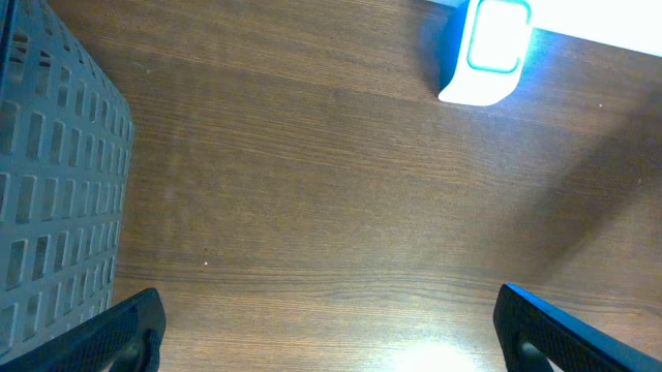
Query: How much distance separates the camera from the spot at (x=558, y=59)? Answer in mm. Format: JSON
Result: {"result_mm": 515}
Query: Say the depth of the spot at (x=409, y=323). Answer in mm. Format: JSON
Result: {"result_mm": 451}
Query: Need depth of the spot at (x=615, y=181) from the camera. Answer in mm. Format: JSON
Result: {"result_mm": 525}
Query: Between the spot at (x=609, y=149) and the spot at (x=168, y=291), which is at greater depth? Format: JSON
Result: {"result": "spot at (x=609, y=149)"}
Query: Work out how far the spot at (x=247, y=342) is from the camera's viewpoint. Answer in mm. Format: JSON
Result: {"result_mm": 413}
